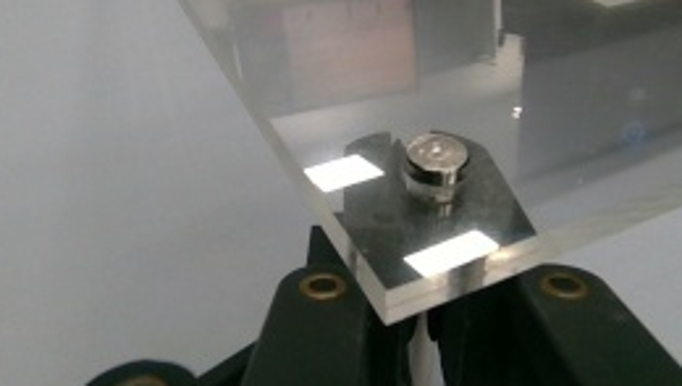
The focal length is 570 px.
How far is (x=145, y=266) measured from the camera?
12.9 centimetres

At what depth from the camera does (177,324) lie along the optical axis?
121mm

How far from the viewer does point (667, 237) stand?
14.7 centimetres

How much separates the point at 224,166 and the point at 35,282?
0.165ft

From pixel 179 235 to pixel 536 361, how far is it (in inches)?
3.57

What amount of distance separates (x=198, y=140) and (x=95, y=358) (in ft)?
0.201

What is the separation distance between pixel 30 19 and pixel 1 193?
0.071 meters

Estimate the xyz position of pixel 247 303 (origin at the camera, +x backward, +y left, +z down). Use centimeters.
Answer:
(-12.5, 2.0, 2.4)

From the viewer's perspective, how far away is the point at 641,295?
135mm

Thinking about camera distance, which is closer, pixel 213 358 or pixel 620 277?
pixel 213 358

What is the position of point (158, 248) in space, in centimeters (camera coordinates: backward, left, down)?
(-13.2, 4.2, 1.2)

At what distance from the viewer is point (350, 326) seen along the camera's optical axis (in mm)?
68

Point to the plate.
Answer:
[321, 45]

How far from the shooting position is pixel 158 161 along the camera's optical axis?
0.147 metres

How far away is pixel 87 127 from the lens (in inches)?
6.02

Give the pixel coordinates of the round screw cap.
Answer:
(434,164)

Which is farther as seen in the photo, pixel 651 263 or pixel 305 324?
pixel 651 263

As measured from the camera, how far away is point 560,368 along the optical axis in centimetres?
6.2

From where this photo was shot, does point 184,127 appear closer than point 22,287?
No
